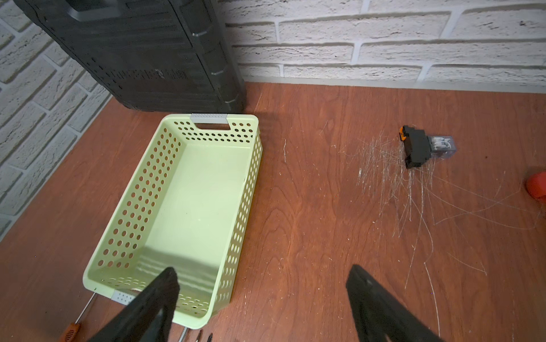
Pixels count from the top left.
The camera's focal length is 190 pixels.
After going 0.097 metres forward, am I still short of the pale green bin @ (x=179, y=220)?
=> Yes.
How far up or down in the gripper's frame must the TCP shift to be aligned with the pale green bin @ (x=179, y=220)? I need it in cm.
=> Down by 17.1 centimetres.
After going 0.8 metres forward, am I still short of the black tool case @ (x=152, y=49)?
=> No.
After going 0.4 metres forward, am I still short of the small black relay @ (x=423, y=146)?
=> No.
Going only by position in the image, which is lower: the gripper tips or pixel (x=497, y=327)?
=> Pixel (x=497, y=327).
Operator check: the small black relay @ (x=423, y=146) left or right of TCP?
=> Right.
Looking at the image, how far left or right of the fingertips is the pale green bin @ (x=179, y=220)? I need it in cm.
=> Left by 16.1 centimetres.
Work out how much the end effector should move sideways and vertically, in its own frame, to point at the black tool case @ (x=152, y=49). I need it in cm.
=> Left by 19.3 centimetres; up by 10.9 centimetres.
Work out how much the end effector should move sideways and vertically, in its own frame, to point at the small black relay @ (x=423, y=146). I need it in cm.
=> Right by 27.1 centimetres; down by 2.8 centimetres.
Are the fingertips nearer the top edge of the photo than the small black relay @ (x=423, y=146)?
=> No.
